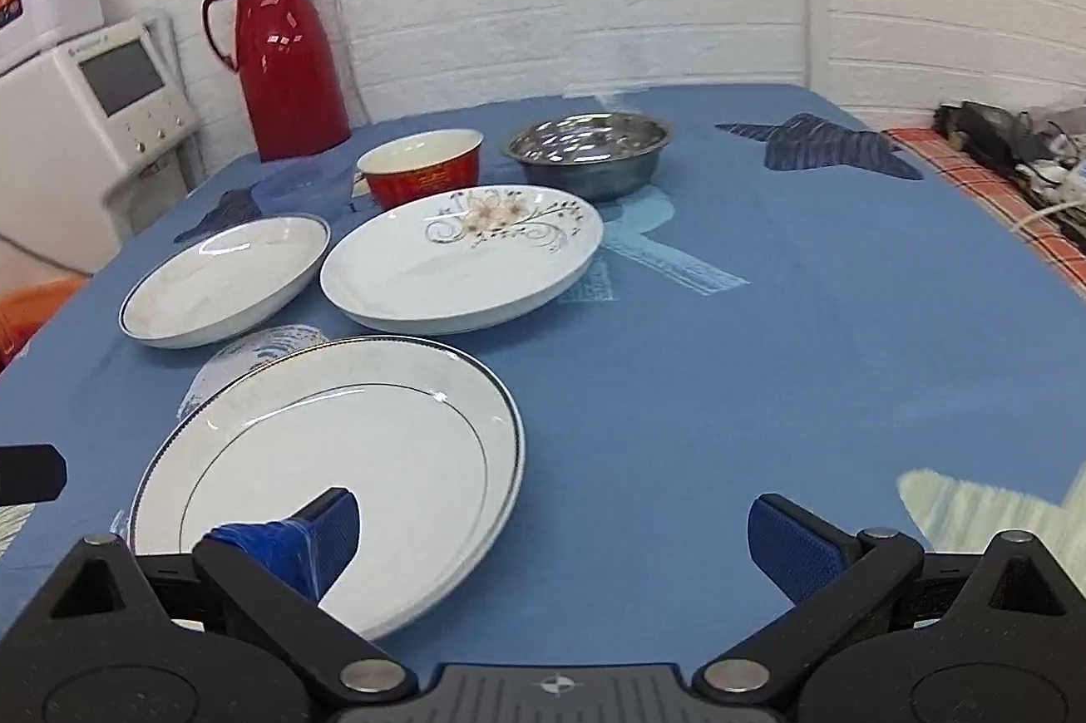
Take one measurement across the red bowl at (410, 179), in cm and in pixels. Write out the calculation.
Actual span ≈ 9.2 cm
Opposite edges: (367, 181), (479, 149)
Apparent span = √((479 - 367)² + (181 - 149)²) = 116 px
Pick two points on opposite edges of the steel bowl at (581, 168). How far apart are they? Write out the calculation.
Actual span ≈ 11.0 cm
Opposite edges: (517, 160), (660, 155)
Apparent span = √((660 - 517)² + (160 - 155)²) = 143 px
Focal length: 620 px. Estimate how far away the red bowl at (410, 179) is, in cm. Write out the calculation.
Distance from the camera = focal length · actual span / apparent span = 620 · 9.2 / 116 = 49.2 cm
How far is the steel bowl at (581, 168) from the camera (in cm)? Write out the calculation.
Distance from the camera = focal length · actual span / apparent span = 620 · 11.0 / 143 = 47.7 cm
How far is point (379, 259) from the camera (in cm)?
41.6
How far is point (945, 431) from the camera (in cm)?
24.4
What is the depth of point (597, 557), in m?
0.221
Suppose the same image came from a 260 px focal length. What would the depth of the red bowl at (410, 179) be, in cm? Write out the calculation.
Distance from the camera = focal length · actual span / apparent span = 260 · 9.2 / 116 = 20.6 cm
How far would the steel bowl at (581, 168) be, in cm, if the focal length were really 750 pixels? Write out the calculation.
Distance from the camera = focal length · actual span / apparent span = 750 · 11.0 / 143 = 57.7 cm
